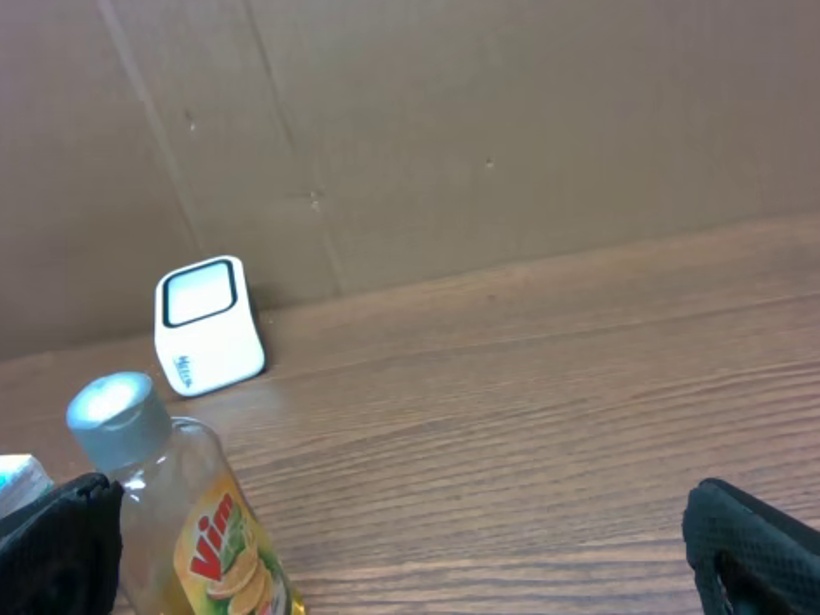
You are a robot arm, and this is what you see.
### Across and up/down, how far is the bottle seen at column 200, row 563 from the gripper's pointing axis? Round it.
Left: 9cm, then down: 12cm.

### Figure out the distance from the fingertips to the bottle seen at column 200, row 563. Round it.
17cm.

